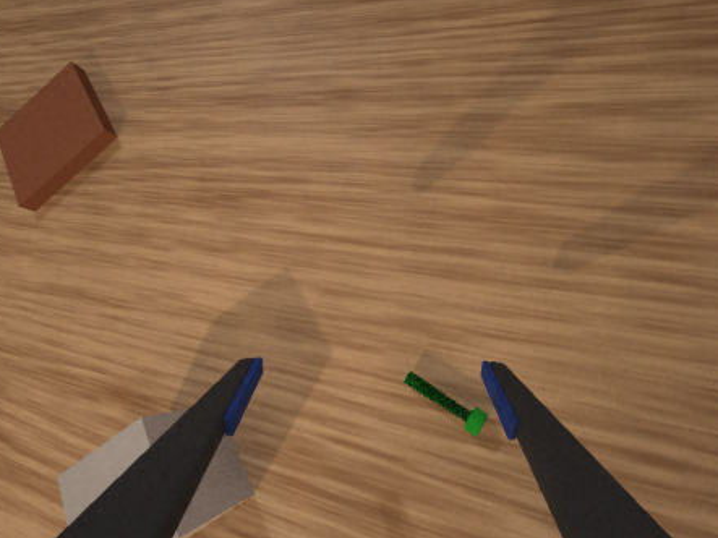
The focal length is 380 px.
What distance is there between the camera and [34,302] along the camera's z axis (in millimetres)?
243

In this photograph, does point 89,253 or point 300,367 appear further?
point 89,253

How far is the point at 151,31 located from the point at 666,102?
30.5cm

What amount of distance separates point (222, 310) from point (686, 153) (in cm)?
21.3

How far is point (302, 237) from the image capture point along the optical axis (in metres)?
0.190

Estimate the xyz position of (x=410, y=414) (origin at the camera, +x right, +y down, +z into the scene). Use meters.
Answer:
(0.021, 0.058, 0.157)

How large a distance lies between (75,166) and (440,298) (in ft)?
0.804

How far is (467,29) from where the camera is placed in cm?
18.3

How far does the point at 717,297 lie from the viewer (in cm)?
12.9

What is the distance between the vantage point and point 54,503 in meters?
0.207

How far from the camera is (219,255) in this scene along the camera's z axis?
20.5 cm

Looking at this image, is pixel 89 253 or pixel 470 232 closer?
pixel 470 232

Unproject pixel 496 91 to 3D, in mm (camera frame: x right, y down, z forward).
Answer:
(64, -82, 172)

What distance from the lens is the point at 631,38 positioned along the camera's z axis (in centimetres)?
15.6

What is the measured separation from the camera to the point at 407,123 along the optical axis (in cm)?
18.4

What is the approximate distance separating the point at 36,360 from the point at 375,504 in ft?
0.690
